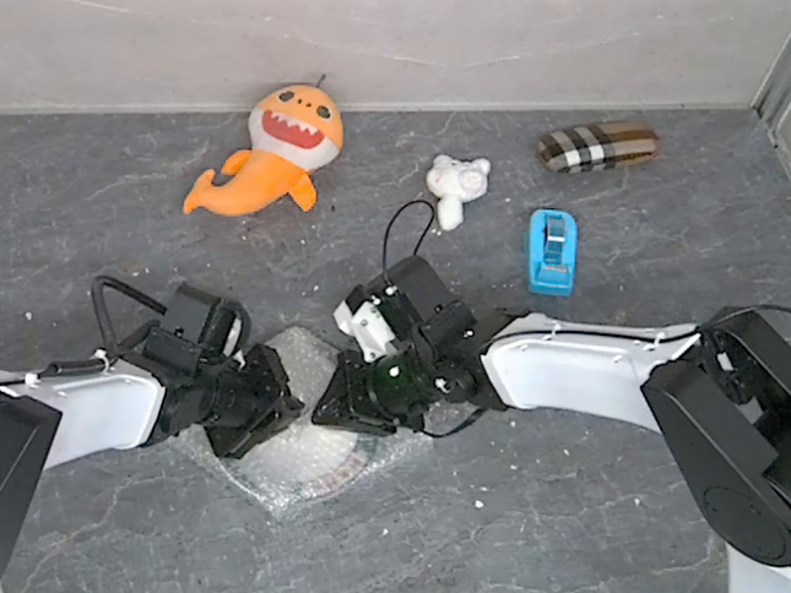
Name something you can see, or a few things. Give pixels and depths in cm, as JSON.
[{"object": "plaid brown pouch", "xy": [586, 146], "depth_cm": 114.5}, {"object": "orange shark plush toy", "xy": [294, 130], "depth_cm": 109.3}, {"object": "small white figurine", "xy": [454, 183], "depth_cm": 110.9}, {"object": "blue tape dispenser", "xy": [554, 230], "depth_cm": 104.5}]
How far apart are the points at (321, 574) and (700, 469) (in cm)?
43.3
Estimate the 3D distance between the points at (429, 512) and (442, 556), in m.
0.043
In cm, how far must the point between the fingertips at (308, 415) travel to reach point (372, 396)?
11.0
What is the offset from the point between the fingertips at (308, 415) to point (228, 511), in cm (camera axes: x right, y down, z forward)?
-7.9, 8.4, -4.1
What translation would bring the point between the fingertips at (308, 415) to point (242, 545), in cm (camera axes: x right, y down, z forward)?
-6.5, 10.9, -6.4
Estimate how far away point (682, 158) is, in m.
1.184
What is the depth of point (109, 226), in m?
1.112
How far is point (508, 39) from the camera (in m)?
1.180
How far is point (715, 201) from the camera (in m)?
1.133
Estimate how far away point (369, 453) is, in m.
0.900
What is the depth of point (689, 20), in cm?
114.7
